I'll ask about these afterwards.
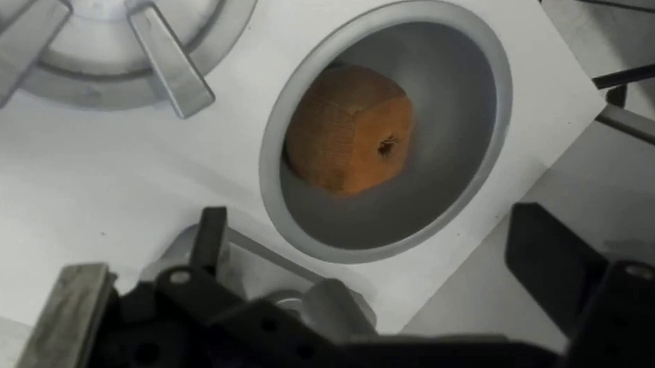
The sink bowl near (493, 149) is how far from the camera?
Around 355 mm.

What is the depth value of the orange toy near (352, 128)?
Around 302 mm.

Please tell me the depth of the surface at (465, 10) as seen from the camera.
Around 295 mm.

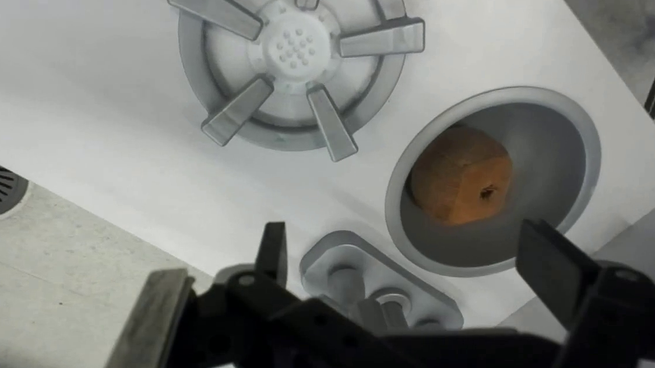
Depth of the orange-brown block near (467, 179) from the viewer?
Around 332 mm.

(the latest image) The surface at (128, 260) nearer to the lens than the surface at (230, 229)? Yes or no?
No.

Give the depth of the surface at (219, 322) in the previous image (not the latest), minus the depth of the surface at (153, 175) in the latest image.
-215 mm.

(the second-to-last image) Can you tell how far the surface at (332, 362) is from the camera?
Around 83 mm.

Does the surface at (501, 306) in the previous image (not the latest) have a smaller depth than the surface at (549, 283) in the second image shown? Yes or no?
No.

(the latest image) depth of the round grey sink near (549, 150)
Around 349 mm.

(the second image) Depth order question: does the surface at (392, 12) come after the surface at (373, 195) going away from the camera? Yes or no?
No.

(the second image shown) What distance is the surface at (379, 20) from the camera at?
Around 261 mm.

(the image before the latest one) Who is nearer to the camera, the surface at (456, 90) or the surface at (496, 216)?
The surface at (456, 90).

